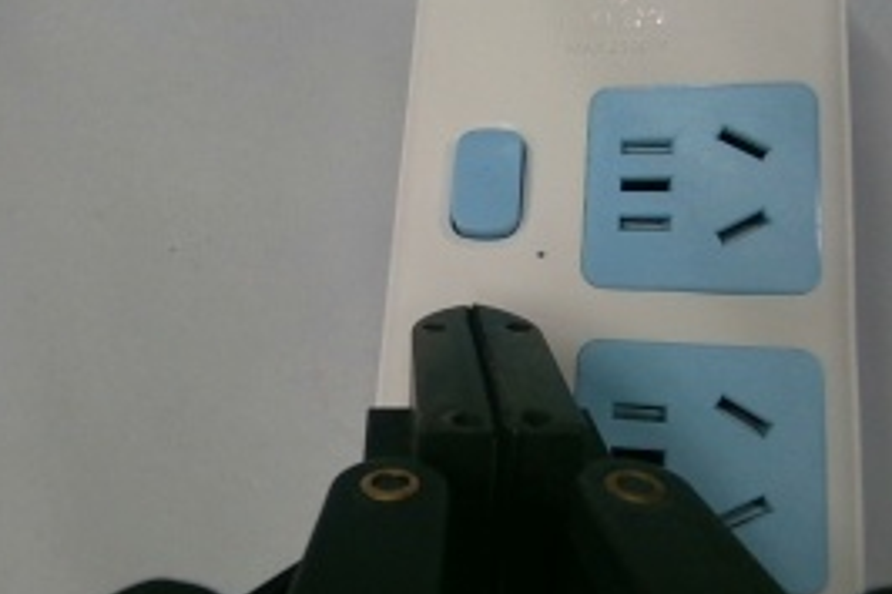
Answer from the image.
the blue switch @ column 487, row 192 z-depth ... 120 mm.
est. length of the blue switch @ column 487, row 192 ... 19 mm.
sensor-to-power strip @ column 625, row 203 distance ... 114 mm.
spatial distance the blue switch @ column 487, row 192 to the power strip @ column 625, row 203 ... 22 mm.
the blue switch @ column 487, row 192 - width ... 11 mm.
